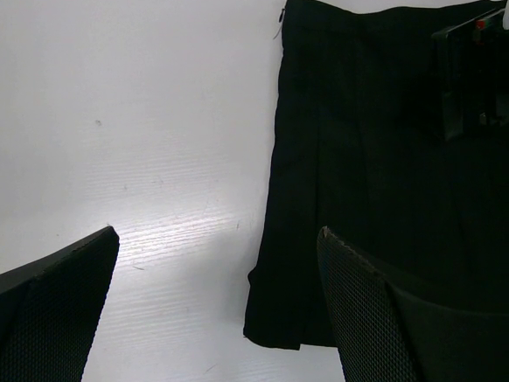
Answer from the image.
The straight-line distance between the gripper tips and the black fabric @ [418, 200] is 12.6 inches.
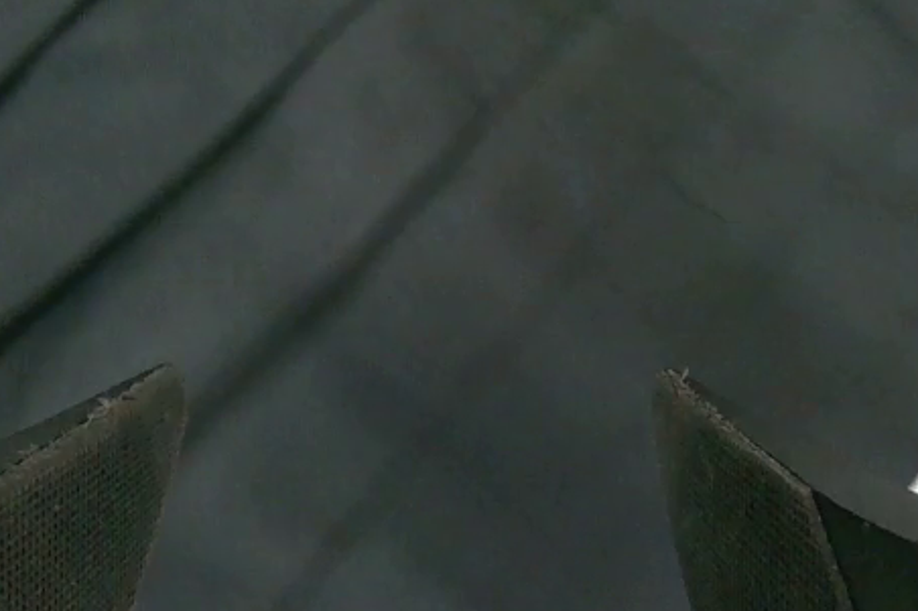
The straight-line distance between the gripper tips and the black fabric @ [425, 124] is 3.8 inches.
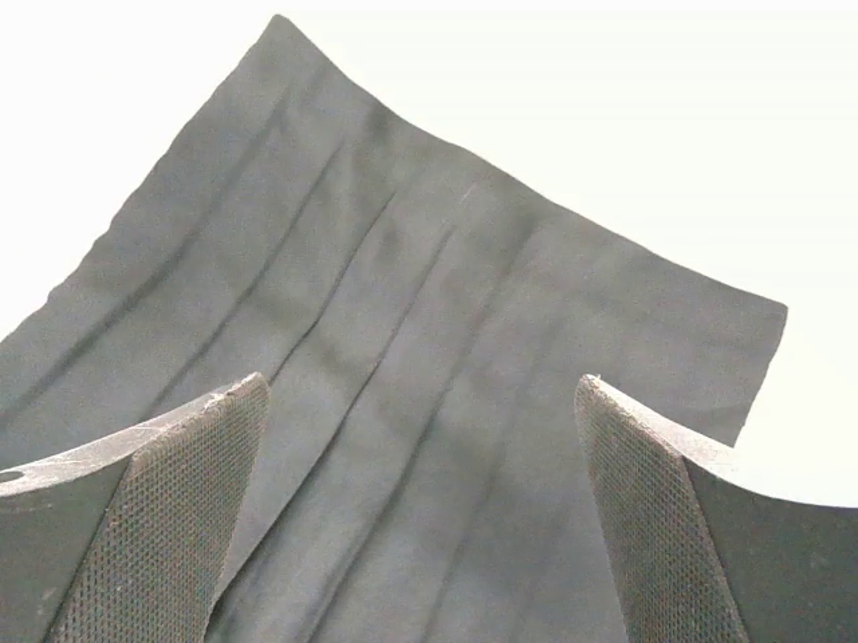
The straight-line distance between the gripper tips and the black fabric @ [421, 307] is 6.8 inches.
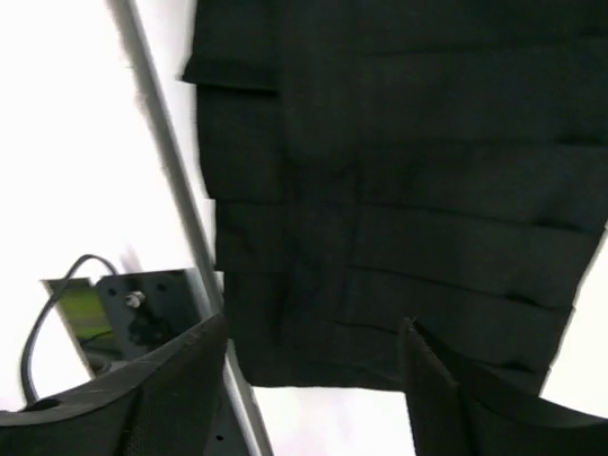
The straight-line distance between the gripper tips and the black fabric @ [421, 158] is 4.8 inches.
